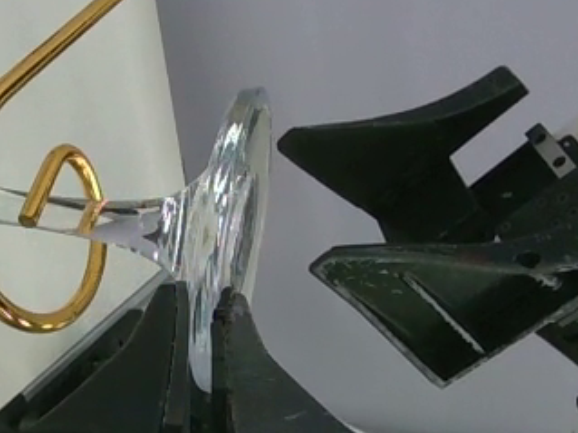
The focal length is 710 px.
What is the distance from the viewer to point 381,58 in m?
0.751

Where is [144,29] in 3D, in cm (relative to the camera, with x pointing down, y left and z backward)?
(-18.9, 14.7, -70.7)

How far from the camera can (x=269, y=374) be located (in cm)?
9.7

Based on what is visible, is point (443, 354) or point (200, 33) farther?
point (200, 33)

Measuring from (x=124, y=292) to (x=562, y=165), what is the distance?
46.0 centimetres

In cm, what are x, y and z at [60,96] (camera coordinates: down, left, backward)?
(-10.2, 19.5, -58.5)

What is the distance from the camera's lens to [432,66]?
0.737 m

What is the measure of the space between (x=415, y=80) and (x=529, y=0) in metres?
0.127

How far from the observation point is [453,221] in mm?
365

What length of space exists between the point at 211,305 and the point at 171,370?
0.035 m

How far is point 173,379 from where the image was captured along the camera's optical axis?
9.4cm

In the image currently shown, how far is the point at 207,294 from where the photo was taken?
129 millimetres

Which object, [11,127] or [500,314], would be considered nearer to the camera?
[500,314]

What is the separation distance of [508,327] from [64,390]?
0.404 metres

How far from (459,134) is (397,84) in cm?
40.1

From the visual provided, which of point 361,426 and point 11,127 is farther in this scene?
point 361,426

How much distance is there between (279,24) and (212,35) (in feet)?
0.266

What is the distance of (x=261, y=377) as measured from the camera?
0.096 m

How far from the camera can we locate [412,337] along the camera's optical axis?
0.299 meters

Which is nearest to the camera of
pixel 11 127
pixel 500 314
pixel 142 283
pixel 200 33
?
pixel 500 314

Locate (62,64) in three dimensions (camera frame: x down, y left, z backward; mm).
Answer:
(-130, 194, -587)

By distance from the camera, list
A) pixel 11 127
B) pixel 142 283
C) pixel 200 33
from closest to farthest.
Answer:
pixel 11 127
pixel 142 283
pixel 200 33

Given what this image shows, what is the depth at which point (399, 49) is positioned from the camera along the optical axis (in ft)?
2.436
